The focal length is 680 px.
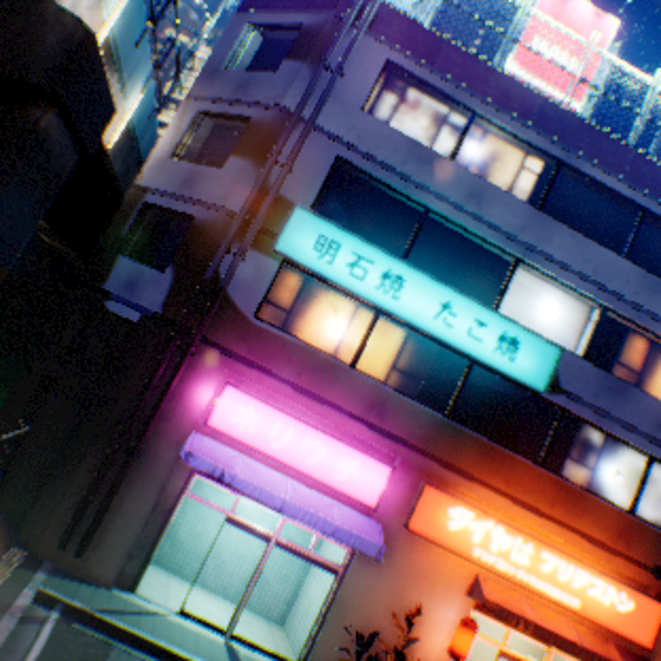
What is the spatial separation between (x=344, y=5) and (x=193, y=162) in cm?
580

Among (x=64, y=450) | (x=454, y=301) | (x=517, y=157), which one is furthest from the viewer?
(x=517, y=157)

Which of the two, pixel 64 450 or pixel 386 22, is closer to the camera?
pixel 64 450

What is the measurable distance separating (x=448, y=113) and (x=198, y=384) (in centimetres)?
984

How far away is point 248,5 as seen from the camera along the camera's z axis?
19087mm

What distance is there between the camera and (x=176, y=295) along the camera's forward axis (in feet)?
52.0

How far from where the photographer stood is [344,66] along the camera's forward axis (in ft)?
54.6

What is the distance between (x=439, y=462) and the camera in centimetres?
1696

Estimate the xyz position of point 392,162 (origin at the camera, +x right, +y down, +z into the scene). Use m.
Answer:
(1.58, -4.36, 17.15)

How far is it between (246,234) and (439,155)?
18.1 ft

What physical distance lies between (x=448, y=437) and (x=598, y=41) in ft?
43.7

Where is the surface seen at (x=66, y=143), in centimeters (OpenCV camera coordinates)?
(-509, -363, 1267)

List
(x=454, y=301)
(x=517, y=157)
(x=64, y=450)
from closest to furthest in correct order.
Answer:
(x=64, y=450) → (x=454, y=301) → (x=517, y=157)

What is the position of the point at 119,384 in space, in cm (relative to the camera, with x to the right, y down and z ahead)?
(-488, 120, 1564)

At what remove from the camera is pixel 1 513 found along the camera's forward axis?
16.2 meters

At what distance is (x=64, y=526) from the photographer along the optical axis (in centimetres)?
1509

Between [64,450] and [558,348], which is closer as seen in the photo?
[64,450]

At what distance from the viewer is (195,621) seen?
15969mm

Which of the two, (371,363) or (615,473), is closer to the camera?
(371,363)

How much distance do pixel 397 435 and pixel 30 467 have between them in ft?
29.1

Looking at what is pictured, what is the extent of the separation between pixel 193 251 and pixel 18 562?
7.59 meters

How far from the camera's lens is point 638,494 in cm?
1815

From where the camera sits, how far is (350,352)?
17.3m
